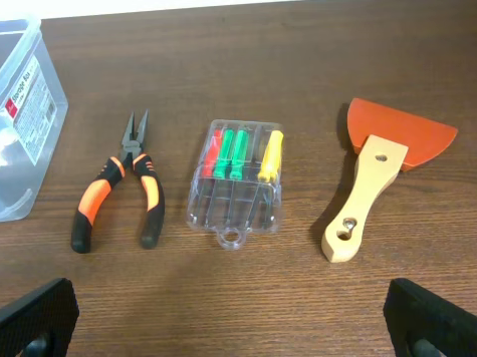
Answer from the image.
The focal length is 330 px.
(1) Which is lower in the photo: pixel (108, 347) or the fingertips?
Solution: pixel (108, 347)
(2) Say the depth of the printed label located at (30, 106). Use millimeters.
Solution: 274 millimetres
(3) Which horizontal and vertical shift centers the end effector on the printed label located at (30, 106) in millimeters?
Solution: left: 168 millimetres / up: 10 millimetres
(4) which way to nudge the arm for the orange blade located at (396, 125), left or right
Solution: right
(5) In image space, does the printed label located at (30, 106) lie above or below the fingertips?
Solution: above
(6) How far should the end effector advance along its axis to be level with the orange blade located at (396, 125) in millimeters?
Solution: 226 millimetres
